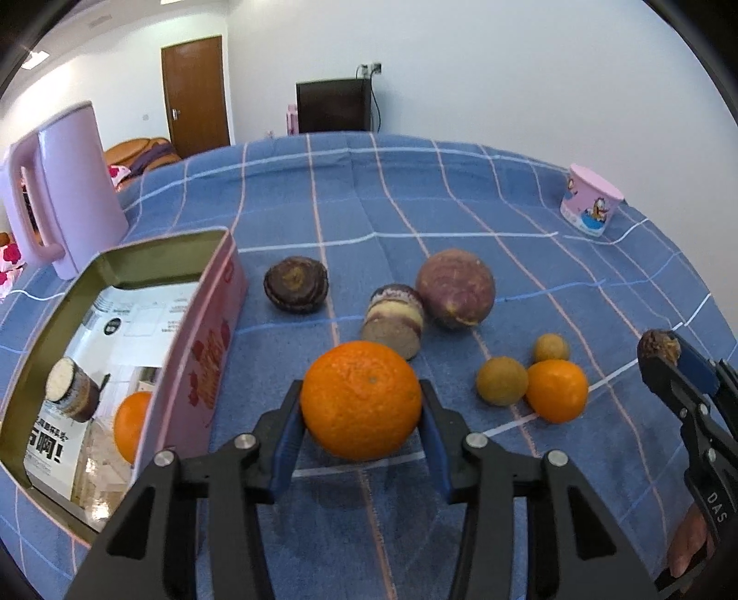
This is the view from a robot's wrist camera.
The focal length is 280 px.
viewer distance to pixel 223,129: 309 centimetres
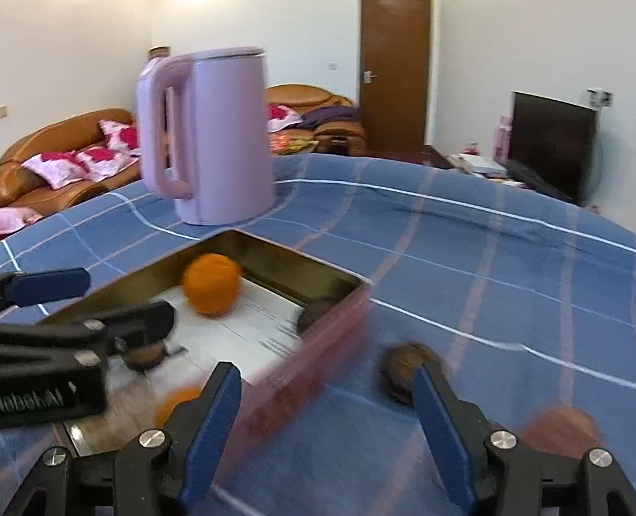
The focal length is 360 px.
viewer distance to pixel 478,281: 31 centimetres
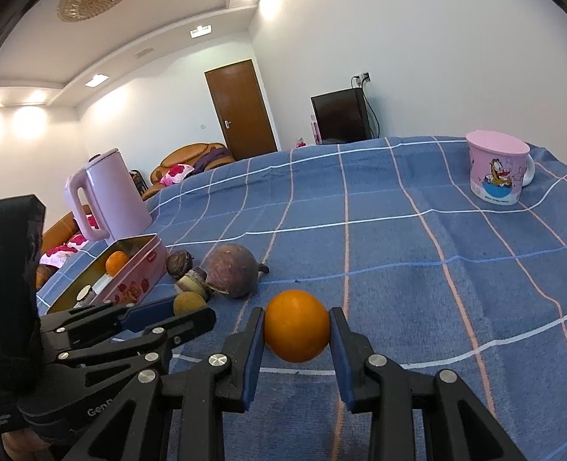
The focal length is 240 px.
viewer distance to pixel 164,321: 13 centimetres
